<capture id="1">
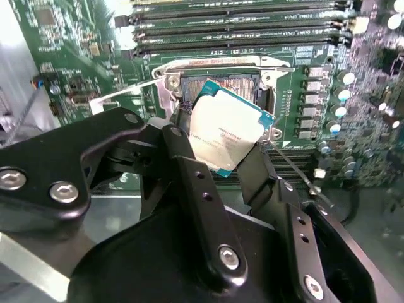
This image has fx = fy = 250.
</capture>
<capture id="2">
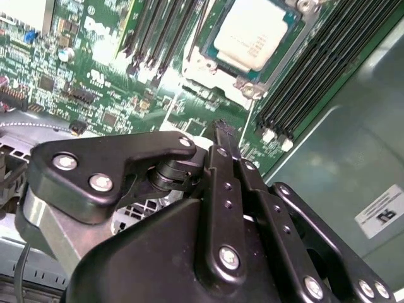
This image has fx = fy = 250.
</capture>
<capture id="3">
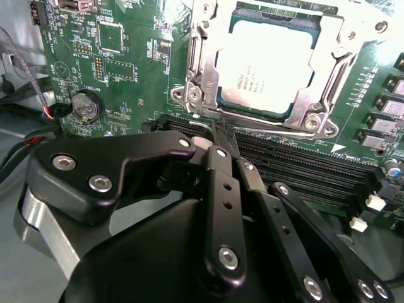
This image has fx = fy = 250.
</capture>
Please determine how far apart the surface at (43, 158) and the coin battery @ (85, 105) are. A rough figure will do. 0.12 m
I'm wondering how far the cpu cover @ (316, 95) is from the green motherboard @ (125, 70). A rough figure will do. 0.11 m
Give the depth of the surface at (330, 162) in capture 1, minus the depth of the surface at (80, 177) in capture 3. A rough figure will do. 0.15 m
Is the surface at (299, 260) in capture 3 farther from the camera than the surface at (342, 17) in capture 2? no
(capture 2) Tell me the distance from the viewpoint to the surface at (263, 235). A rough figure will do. 0.09 m
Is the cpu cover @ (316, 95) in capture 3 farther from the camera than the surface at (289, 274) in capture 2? yes
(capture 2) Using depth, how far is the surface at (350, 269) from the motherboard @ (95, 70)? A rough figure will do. 0.21 m
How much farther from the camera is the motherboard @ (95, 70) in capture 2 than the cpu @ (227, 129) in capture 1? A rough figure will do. 0.06 m
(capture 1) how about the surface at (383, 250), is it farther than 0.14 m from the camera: yes
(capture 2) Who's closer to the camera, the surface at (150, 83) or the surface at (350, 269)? the surface at (350, 269)
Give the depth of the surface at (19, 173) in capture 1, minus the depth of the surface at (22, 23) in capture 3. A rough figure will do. -0.11 m
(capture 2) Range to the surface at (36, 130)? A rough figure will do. 0.25 m
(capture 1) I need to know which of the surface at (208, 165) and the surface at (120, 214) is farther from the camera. the surface at (120, 214)
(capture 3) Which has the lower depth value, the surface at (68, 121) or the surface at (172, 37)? the surface at (172, 37)
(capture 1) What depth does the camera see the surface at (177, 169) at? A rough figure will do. 0.09 m
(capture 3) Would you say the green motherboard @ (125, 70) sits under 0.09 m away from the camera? no
